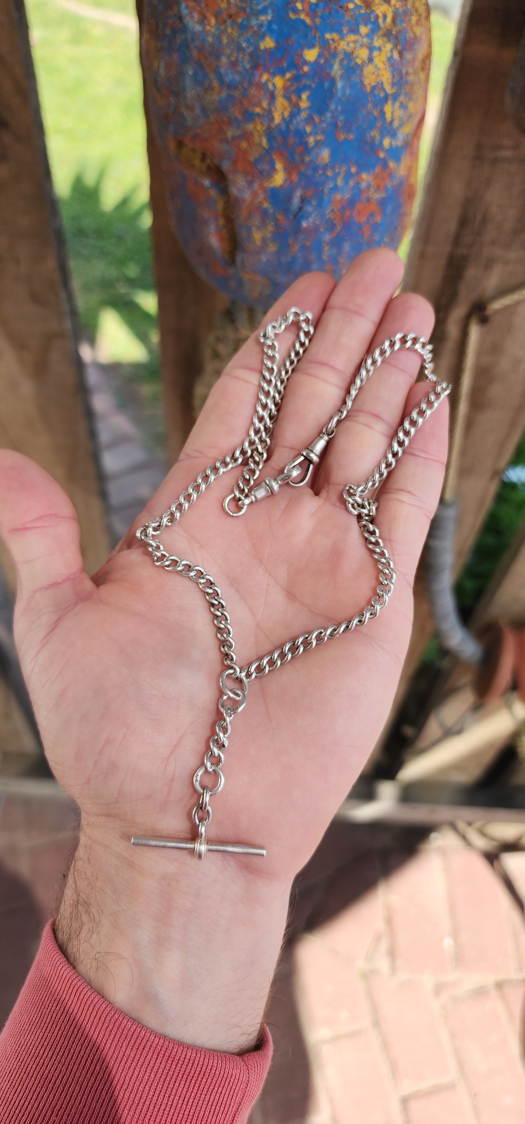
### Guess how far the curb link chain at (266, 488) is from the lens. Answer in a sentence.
As far as I can tell, the curb link chain at (266, 488) is 10.8 inches from the camera.

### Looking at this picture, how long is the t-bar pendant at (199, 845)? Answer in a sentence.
The object referred to as the t-bar pendant at (199, 845) is roughly 1.4 inches long.

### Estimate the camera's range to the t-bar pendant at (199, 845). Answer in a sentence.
In camera coordinates, the t-bar pendant at (199, 845) has a depth of 9.1 inches.

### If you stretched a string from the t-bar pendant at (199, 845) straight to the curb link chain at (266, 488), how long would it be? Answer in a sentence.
The distance separating the t-bar pendant at (199, 845) and the curb link chain at (266, 488) is roughly 4.4 inches.

